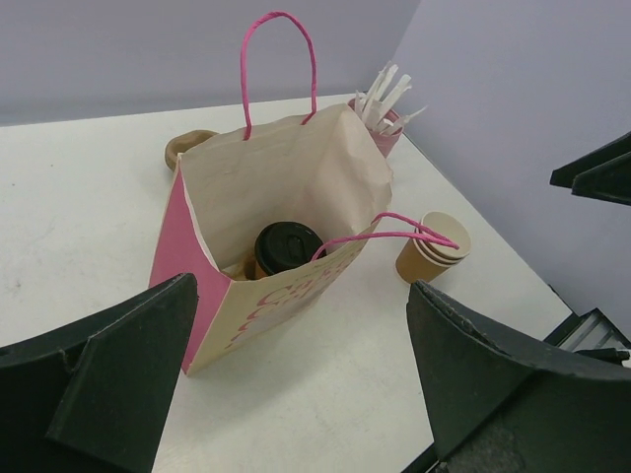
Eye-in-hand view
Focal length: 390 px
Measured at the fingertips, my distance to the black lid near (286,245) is 31.8 centimetres.
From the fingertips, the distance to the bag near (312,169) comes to 33.0 centimetres.
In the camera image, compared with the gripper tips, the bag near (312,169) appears higher.
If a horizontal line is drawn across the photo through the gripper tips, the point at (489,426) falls below it.
